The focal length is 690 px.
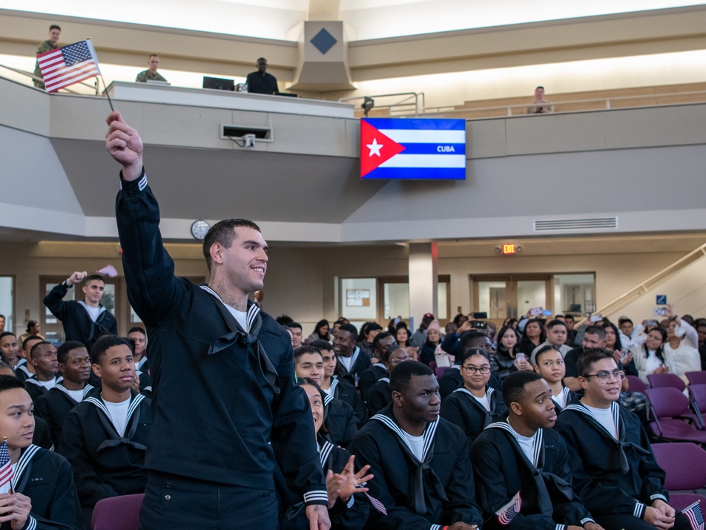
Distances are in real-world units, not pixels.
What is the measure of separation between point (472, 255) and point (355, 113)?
4.64 metres

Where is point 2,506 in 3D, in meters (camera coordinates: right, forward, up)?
(-1.41, 2.75, -0.97)

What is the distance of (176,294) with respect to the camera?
2.29m

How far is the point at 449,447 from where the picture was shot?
3752mm

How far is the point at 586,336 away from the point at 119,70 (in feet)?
47.3

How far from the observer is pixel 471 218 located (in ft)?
46.6

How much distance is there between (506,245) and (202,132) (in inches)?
314

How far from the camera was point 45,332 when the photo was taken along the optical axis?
1605 centimetres

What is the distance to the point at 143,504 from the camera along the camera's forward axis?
7.67ft

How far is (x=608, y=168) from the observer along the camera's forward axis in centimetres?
1330

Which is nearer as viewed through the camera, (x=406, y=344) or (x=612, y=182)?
(x=406, y=344)

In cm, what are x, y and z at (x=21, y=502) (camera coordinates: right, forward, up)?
(-136, 283, -98)

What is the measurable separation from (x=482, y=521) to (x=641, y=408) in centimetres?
320

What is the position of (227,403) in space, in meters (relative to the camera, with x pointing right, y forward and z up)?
(-0.42, 2.29, -0.46)

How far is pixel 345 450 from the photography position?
4.05 meters

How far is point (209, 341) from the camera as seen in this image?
2306 mm

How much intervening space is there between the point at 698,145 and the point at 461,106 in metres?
4.79

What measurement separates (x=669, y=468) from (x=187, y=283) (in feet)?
11.4

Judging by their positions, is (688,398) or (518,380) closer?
(518,380)

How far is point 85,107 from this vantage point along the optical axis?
1195 cm

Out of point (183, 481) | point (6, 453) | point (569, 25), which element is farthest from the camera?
point (569, 25)

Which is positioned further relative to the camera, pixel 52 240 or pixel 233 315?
pixel 52 240

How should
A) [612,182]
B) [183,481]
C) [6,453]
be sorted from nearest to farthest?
[183,481], [6,453], [612,182]
